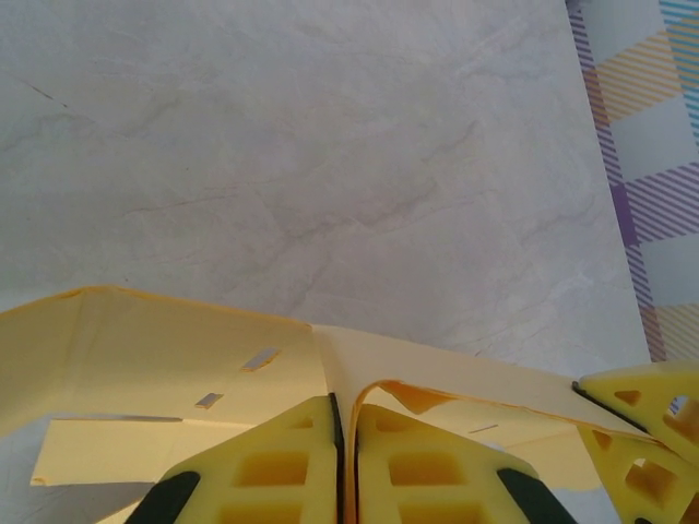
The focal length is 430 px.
**Question:** From where this photo was taken, how far away is the spot at (514, 83), in metres? Just the number.
**Answer:** 0.47

**Question:** the camera and the spot at (168, 380) less than 0.1 meters apart?
**Answer:** No.

**Question:** Please compare the spot at (187, 392) and the spot at (580, 152) and say which is nearer to the camera.
**Answer:** spot at (187, 392)

**Question:** How far is the spot at (64, 465) from me, looking through this camera, in metres? Just the number.
**Answer:** 0.16

